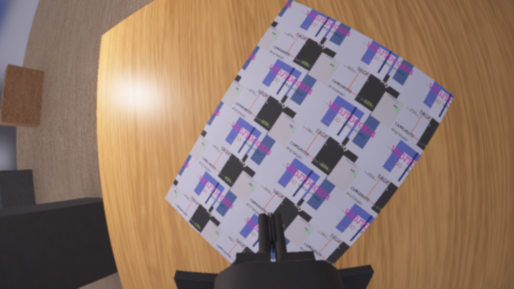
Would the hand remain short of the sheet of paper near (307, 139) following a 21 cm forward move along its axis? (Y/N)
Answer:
N
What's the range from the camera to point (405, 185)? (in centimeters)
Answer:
20.2 cm
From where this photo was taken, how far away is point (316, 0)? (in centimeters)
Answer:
23.6 cm
